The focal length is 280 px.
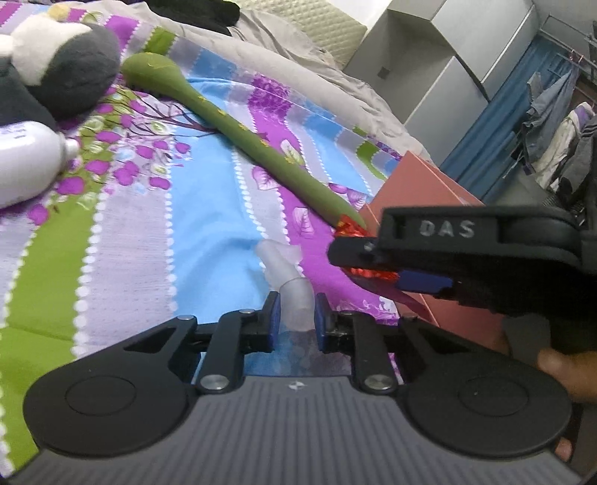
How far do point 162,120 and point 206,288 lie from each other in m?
0.24

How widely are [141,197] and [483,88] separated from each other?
253.0cm

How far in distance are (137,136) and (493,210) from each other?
304 mm

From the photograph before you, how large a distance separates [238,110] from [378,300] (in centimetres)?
35.1

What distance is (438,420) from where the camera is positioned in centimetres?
4.3

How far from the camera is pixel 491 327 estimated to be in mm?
174

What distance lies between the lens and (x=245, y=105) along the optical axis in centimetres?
44.3

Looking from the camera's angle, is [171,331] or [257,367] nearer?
[171,331]

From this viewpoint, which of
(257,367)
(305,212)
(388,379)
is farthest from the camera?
(305,212)

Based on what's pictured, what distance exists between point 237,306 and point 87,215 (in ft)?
0.42

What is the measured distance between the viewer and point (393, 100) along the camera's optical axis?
6.242ft

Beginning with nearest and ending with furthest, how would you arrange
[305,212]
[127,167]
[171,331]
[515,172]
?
[171,331] < [127,167] < [305,212] < [515,172]

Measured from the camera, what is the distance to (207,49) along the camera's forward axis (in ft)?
1.36

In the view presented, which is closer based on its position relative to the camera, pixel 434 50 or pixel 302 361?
pixel 302 361

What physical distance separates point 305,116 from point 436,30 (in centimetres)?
160.6

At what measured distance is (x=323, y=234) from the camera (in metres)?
0.30

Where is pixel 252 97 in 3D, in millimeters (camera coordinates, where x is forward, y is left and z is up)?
(445, 80, 241)

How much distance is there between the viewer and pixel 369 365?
0.221 feet

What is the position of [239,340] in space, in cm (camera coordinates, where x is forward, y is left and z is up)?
(8.3, 1.9, -3.4)

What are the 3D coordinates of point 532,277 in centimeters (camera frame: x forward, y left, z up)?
(7.3, -8.4, -1.5)

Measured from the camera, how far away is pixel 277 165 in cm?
31.9

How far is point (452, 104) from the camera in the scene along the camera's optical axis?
1.77 meters

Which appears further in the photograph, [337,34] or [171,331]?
[337,34]
